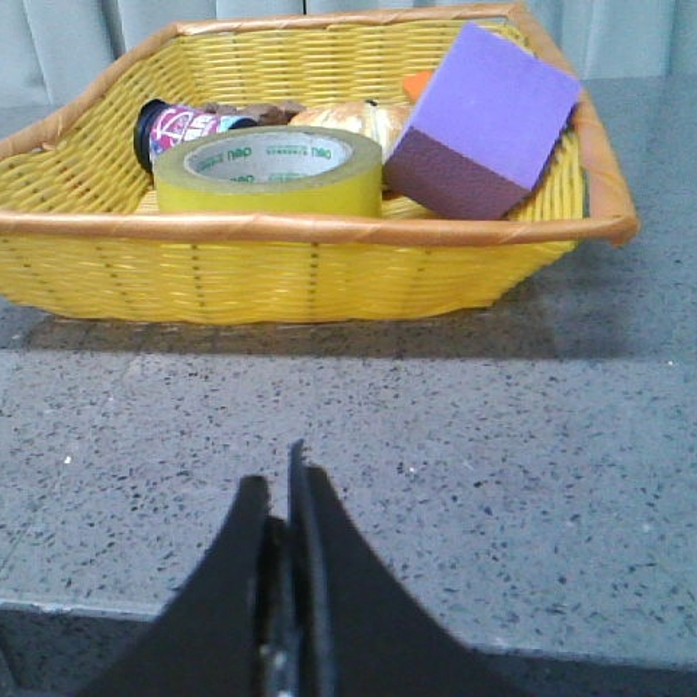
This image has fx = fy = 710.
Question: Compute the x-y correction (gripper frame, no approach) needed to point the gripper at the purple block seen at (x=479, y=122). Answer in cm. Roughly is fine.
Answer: right: 9 cm, up: 5 cm

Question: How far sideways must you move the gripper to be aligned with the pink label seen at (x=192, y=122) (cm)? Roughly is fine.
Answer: left: 5 cm

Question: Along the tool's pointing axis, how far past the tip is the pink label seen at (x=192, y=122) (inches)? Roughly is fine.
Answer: about 14 in

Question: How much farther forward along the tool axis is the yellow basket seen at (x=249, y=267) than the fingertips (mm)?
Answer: about 175 mm

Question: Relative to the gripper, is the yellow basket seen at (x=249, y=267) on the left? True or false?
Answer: true

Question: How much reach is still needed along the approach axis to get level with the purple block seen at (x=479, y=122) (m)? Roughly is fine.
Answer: about 0.23 m

